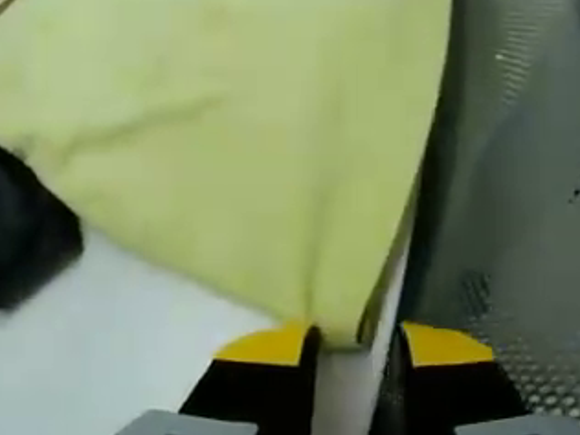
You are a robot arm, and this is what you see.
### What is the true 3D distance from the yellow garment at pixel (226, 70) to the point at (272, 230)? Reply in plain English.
Roughly 91 mm.

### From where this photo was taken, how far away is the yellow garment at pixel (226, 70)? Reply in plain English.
About 188 mm.

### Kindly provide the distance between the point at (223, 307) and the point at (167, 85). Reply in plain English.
It's about 118 mm.

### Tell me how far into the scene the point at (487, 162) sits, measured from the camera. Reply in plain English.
Around 155 mm.

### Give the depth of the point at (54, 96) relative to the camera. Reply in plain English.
202 mm or so.

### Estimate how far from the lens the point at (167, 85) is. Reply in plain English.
Approximately 190 mm.

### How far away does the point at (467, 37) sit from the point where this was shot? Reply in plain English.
About 191 mm from the camera.

